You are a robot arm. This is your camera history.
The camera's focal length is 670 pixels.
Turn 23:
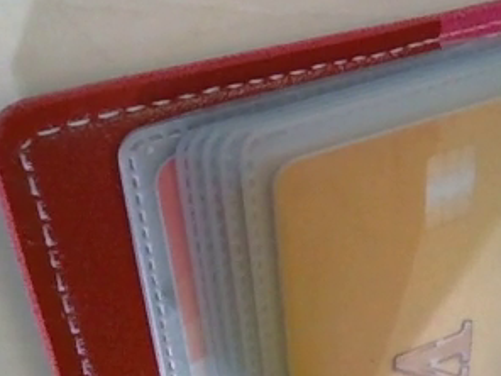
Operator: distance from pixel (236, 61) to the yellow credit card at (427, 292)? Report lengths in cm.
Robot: about 4.1 cm
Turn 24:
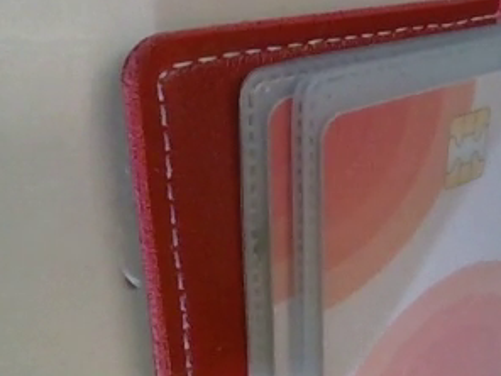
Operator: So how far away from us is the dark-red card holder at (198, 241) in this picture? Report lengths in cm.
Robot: about 7.9 cm
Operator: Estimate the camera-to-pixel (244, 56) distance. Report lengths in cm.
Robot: about 7.6 cm
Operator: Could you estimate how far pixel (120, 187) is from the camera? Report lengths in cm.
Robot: about 7.9 cm
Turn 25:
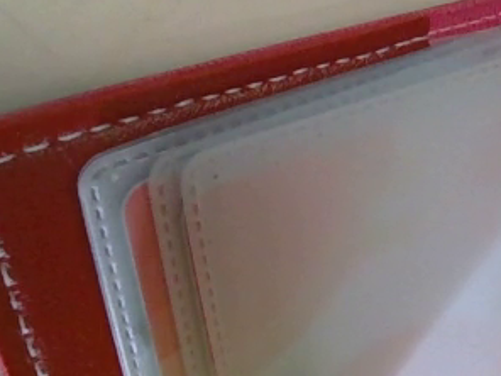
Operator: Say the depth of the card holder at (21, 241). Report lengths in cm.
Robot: about 6.5 cm
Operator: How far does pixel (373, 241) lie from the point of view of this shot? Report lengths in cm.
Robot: about 8.3 cm
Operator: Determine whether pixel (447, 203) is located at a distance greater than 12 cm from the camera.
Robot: no
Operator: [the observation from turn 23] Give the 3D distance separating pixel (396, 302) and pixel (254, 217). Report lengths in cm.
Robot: about 2.7 cm
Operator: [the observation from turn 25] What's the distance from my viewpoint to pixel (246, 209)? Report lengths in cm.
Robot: about 7.2 cm
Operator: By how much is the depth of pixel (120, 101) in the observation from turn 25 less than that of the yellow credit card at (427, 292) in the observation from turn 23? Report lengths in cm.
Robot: 2.4 cm
